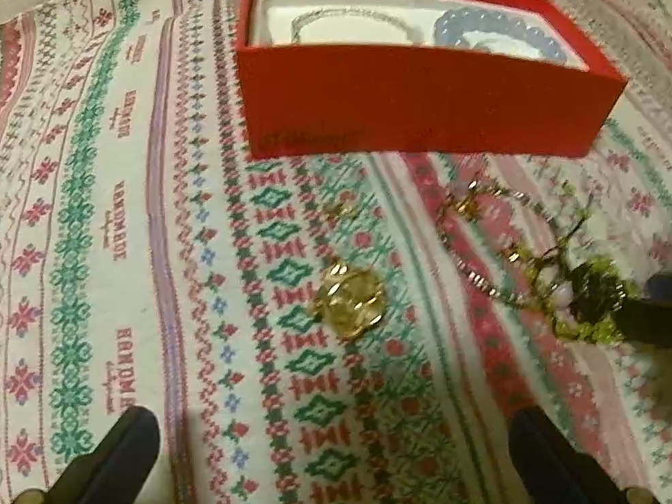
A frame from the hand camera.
### True or false: the red box at x=308, y=97 is not larger than the gold charm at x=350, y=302 in real life?
False.

### Is the statement that the gold charm outsizes the red box at x=308, y=97 in real life untrue?
Yes.

